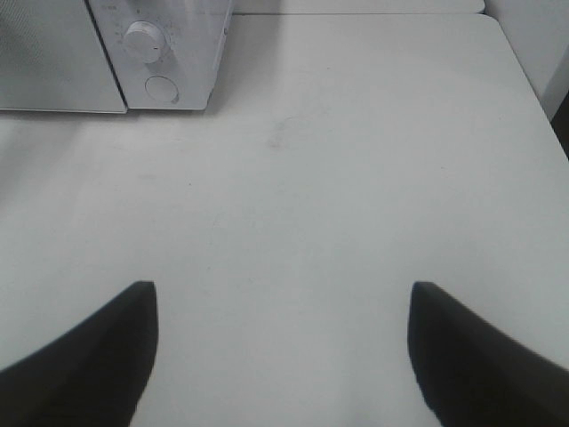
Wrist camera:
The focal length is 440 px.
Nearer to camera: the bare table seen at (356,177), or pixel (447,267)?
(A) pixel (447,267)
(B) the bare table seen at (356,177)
(A) pixel (447,267)
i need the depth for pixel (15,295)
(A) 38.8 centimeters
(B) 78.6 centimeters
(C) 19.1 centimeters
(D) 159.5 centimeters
(A) 38.8 centimeters
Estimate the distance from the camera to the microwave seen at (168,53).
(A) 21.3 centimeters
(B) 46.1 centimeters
(B) 46.1 centimeters
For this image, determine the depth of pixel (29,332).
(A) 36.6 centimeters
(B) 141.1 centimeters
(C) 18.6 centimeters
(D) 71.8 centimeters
(A) 36.6 centimeters
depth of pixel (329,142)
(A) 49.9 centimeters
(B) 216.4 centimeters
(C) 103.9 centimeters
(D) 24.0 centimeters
(A) 49.9 centimeters
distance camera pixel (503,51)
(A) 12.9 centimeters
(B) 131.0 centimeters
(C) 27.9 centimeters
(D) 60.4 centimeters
(D) 60.4 centimeters
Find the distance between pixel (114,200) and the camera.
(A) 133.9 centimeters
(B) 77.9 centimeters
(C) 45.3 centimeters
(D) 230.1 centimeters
(C) 45.3 centimeters
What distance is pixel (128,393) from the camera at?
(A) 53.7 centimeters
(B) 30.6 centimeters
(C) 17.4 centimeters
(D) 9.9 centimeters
(D) 9.9 centimeters
